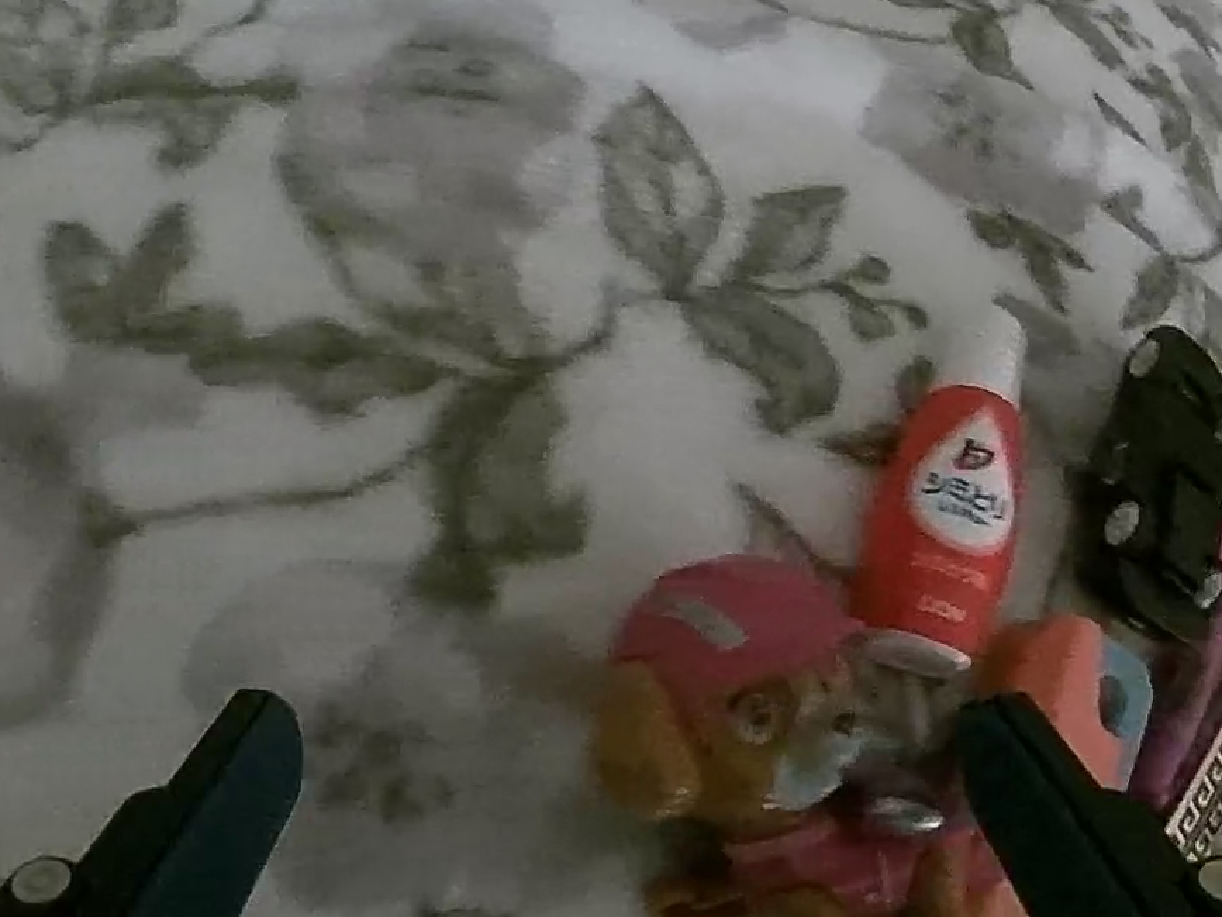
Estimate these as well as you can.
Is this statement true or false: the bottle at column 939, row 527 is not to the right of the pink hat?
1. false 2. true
1
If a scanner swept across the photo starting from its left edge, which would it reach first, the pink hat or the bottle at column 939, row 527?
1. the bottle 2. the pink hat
2
